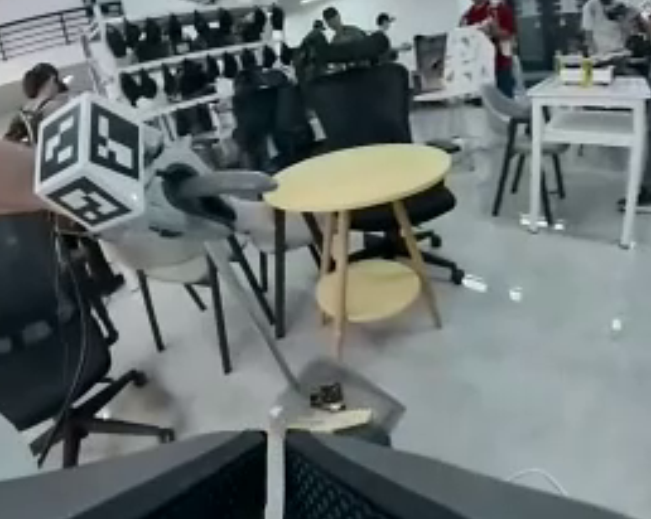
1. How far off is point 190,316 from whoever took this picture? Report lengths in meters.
1.87
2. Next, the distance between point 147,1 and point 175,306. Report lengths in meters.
7.07
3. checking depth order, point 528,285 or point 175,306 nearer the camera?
point 528,285
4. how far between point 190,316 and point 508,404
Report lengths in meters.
1.48
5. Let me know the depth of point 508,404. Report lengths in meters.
1.13
